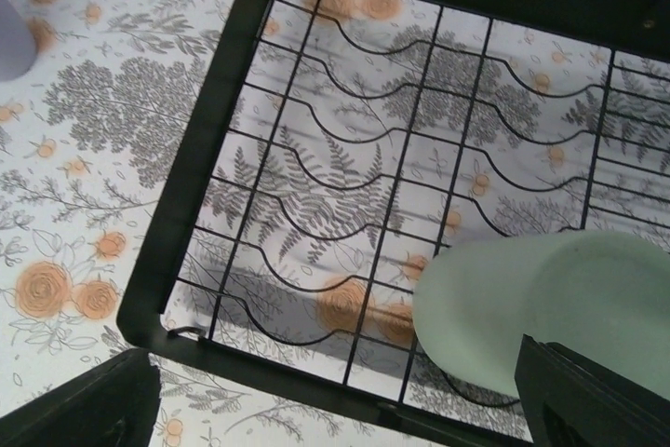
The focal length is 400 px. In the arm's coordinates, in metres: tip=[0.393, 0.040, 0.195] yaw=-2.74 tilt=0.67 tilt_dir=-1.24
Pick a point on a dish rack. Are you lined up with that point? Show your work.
Dish rack: at (184, 233)
Spot straight below the gripper: (337, 335)
Offset right in the picture ≈ -0.104 m
Offset up in the picture ≈ 0.069 m
Picture right, in the arm's axes = (cos(yaw), sin(yaw)) = (cos(-2.74), sin(-2.74)) = (-0.920, -0.391)
Picture up, in the arm's axes = (-sin(yaw), cos(yaw)) = (0.391, -0.920)
Move = offset right × picture right + offset up × picture up = -0.104 × (-0.920, -0.391) + 0.069 × (0.391, -0.920) = (0.123, -0.023) m
Target = tip + move = (0.393, 0.040) + (0.123, -0.023) = (0.516, 0.017) m
Distance to move = √(0.123² + (-0.023)²) = 0.125 m
Lined up (within 0.02 m)? 0.125 ≥ 0.02, so no
